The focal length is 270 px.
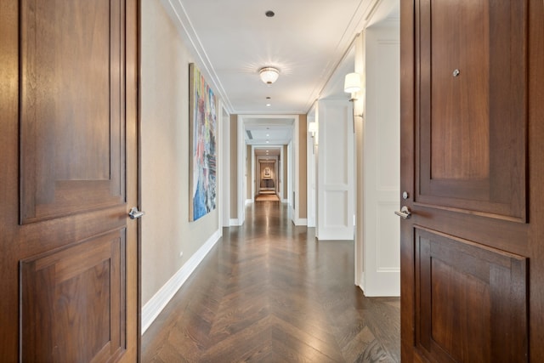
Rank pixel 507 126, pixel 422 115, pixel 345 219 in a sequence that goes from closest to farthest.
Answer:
pixel 507 126 < pixel 422 115 < pixel 345 219

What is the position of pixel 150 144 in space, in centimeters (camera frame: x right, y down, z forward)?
(-99, -30, 221)

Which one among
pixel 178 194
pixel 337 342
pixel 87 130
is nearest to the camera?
pixel 87 130

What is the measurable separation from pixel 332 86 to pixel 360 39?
147cm

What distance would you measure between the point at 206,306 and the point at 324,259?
76.0 inches

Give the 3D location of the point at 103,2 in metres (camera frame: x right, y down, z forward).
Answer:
(-0.72, -0.76, 1.16)

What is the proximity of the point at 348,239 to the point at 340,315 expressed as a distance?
9.75 ft

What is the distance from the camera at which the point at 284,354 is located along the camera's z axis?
1740 mm

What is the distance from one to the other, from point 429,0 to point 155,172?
7.12 feet

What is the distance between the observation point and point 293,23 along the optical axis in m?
2.72

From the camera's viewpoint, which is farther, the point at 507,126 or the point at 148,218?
the point at 148,218

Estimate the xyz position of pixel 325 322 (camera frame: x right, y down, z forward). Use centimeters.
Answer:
(41, 110, 213)

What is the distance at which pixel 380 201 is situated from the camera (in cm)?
271

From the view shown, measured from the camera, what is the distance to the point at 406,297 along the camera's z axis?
1.48 meters

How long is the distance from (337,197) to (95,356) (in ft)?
14.6

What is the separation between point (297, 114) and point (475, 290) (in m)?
5.92

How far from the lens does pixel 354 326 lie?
208 cm

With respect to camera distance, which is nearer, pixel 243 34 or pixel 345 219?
pixel 243 34

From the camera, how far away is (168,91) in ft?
8.57

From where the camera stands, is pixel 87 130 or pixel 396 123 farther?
pixel 396 123

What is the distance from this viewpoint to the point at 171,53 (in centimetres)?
265

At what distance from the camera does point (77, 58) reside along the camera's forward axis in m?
1.01

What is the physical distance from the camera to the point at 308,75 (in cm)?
412
